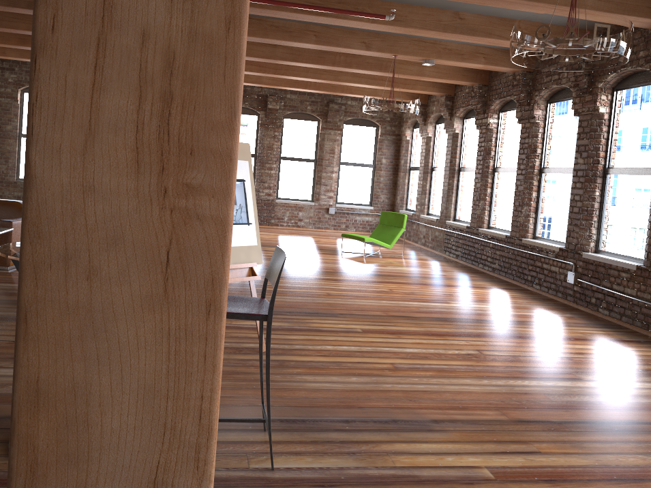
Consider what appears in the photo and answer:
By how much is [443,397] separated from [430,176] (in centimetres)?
957

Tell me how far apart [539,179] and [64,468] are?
8.72 meters

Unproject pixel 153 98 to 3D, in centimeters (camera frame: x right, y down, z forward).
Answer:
(-24, -21, 84)

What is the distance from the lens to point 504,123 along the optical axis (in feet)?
32.7

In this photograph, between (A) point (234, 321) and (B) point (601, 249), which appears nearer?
(A) point (234, 321)

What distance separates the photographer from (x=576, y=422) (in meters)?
3.73

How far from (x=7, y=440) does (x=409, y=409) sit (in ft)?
7.07

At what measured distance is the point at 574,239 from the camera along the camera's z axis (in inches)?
300

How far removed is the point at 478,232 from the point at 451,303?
3.54 m

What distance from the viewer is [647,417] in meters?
3.92

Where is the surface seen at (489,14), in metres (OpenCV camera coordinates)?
(1.91, -2.67, 6.92)

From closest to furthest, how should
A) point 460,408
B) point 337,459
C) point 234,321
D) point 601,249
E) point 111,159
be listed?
1. point 111,159
2. point 337,459
3. point 460,408
4. point 234,321
5. point 601,249

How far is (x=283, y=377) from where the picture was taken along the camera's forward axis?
4067 millimetres

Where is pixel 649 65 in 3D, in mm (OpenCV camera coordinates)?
(3448, -1905, 6359)

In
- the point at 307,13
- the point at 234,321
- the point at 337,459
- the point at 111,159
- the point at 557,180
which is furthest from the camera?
the point at 557,180

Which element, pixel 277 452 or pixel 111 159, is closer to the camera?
pixel 111 159

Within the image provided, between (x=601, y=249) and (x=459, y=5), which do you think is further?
(x=601, y=249)

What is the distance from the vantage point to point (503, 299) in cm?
764

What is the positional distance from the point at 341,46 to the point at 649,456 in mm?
6340

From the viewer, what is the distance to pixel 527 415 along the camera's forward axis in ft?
12.4

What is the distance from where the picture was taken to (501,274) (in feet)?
31.0

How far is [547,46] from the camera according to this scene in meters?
3.93

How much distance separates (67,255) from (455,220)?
11.2 m
